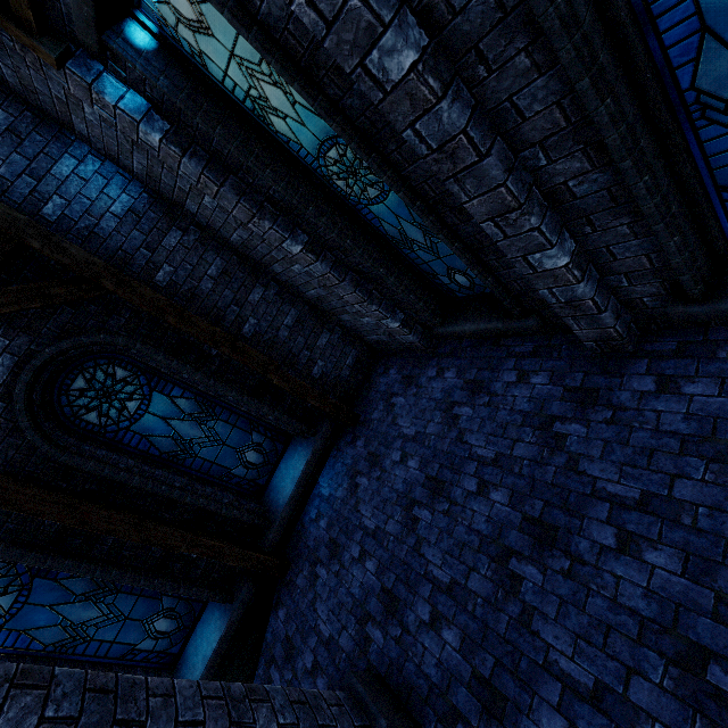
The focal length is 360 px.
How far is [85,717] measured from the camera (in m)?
2.24

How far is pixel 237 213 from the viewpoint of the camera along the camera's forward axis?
4.82 meters

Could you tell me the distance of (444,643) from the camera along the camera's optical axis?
12.3ft

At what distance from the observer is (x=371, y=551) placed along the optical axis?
5141 mm

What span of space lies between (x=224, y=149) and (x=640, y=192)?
4.07 meters

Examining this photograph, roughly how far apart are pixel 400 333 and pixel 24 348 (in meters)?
5.27

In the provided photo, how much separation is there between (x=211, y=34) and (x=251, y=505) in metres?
6.25

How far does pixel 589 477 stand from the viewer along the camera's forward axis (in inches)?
138

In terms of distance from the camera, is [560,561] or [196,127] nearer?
[560,561]

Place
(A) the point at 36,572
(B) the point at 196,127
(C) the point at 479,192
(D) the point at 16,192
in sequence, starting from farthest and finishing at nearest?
(A) the point at 36,572, (D) the point at 16,192, (B) the point at 196,127, (C) the point at 479,192

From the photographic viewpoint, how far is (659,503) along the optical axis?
3.03 m

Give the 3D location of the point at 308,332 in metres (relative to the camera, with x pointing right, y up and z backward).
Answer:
(-1.05, 0.59, -6.92)

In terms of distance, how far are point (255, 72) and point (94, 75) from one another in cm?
185

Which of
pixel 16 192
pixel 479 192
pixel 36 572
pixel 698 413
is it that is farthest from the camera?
pixel 36 572

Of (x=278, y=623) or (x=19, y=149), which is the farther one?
(x=278, y=623)

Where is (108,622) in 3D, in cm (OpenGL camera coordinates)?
(-397, -402, -566)

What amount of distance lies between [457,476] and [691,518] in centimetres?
229

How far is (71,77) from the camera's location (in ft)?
12.3

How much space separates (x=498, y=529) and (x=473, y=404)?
66.1 inches

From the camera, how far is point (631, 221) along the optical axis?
277cm

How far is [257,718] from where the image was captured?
2838mm

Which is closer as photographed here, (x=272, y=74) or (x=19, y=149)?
(x=272, y=74)

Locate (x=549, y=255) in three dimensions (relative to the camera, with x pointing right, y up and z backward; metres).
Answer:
(1.57, 0.92, -3.07)
